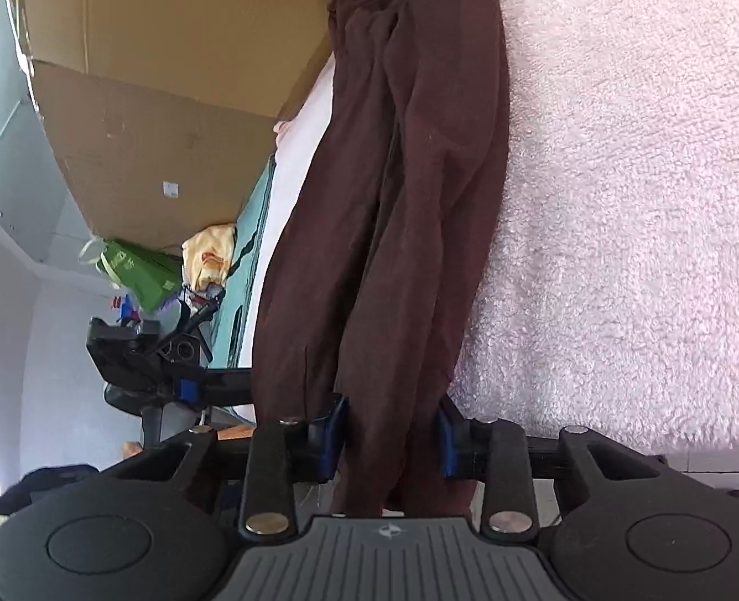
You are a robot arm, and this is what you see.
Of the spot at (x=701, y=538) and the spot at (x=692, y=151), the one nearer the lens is the spot at (x=701, y=538).
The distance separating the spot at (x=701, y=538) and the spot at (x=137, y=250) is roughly 67.2 inches.
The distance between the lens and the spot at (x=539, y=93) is 6.6 inches.
